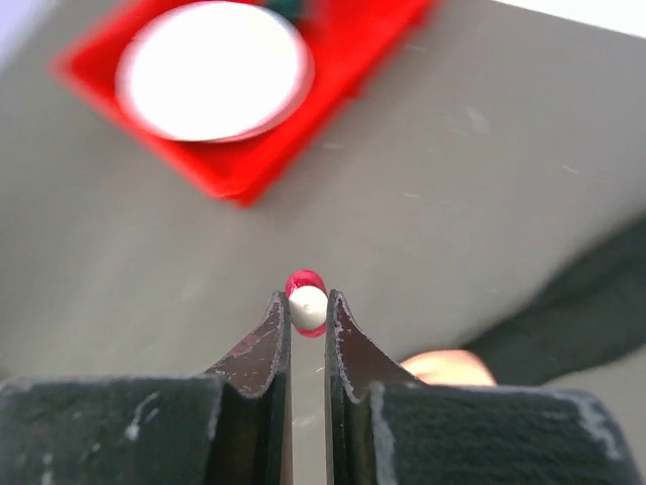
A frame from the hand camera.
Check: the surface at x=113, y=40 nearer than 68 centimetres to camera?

Yes

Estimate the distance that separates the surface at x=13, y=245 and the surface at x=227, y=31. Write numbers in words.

Thirty-seven centimetres

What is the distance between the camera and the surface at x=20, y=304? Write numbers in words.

Forty-four centimetres

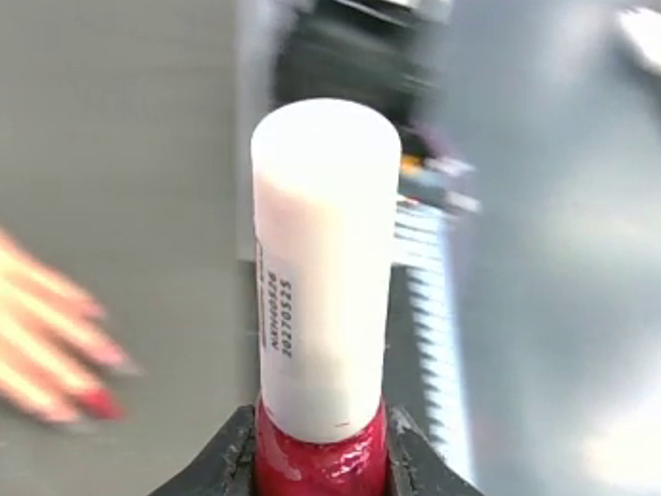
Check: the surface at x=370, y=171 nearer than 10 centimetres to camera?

Yes

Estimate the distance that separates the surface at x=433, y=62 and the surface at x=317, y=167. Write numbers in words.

Fifty-six centimetres

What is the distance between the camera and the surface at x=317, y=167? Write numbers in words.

Seven centimetres

